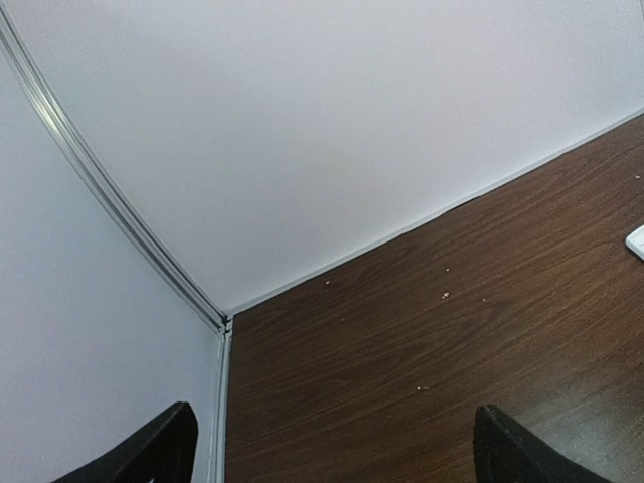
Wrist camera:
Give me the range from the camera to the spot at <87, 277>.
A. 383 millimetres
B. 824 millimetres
A.
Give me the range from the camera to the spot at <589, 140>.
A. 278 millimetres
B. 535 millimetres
B.
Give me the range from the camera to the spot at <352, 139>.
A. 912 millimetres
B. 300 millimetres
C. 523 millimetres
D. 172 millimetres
C.
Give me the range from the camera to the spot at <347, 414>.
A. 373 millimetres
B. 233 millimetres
A.
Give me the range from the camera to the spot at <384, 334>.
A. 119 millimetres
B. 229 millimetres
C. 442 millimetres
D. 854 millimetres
C.
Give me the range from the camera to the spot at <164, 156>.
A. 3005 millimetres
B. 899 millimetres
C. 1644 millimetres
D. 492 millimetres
D.
